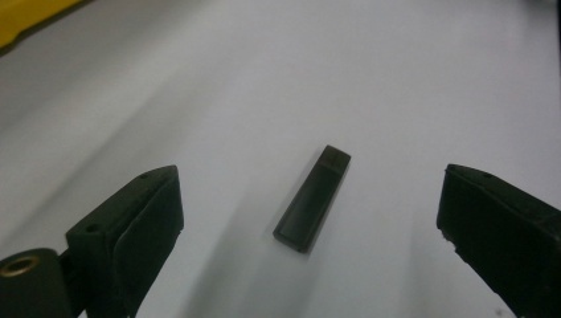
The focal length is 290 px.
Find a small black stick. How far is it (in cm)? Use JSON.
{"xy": [314, 199], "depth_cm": 14.9}
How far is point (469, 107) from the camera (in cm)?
21.3
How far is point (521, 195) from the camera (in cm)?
7.2
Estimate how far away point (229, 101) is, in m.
0.188
